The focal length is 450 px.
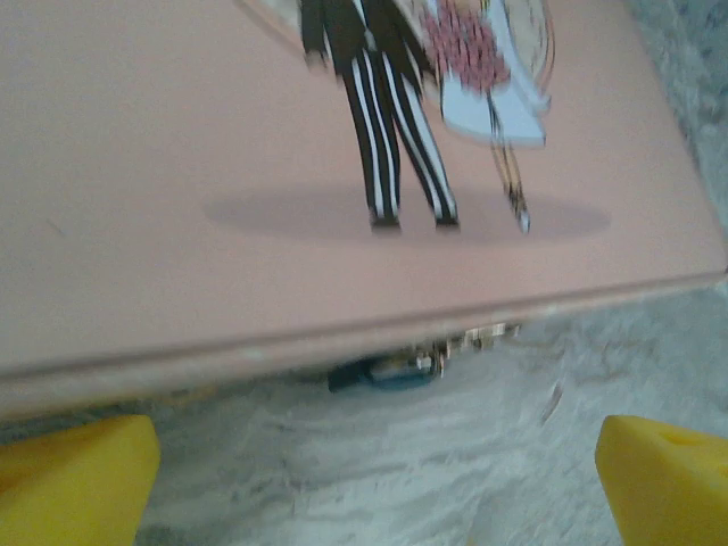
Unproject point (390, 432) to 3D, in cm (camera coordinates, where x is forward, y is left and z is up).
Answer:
(16.3, -0.8, -5.8)

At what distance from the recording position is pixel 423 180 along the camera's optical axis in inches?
3.46

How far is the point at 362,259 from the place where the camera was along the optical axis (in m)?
0.07

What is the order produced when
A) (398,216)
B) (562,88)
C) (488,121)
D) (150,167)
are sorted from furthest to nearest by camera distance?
(562,88)
(488,121)
(398,216)
(150,167)

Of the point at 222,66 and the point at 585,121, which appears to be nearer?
the point at 222,66

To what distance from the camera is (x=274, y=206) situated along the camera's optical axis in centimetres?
6.9

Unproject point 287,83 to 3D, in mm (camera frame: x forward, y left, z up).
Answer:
(78, 14, 33)

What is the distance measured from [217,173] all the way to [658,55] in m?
0.52

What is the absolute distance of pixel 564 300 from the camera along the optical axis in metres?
0.10

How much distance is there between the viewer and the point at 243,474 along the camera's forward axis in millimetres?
134

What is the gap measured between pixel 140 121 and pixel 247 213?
0.063 ft

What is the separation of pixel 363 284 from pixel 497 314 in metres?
0.03

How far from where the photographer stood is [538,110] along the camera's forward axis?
4.65 inches

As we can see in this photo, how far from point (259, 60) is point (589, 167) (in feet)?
0.31

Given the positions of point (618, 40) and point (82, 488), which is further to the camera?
point (618, 40)

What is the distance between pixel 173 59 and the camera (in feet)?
0.22

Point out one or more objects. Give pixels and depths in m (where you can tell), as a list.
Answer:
- metal hasp (484, 337)
- padlock (385, 371)
- box (171, 228): 0.060 m

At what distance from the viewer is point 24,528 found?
0.06m
